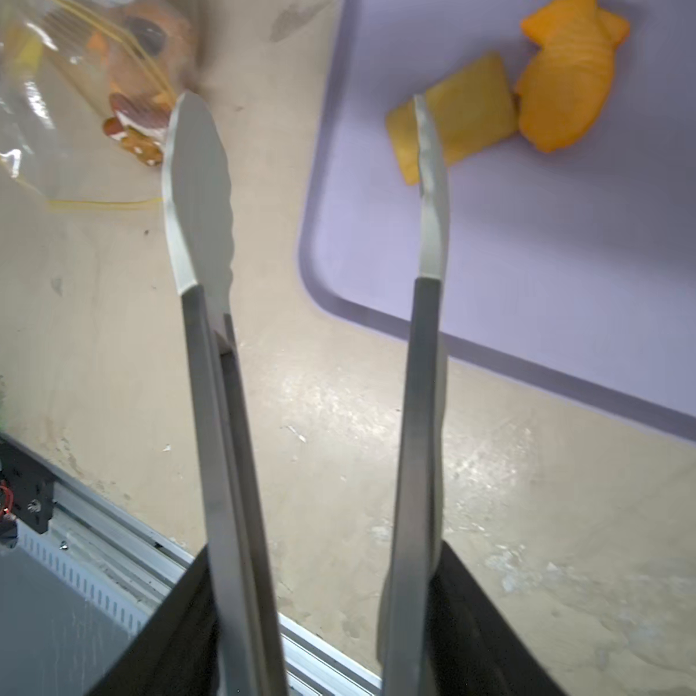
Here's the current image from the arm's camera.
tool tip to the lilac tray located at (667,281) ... 18.8 cm
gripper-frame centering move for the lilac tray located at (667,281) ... right by 15.1 cm, then up by 3.3 cm
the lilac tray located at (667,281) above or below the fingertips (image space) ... above
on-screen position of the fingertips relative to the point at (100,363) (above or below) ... below
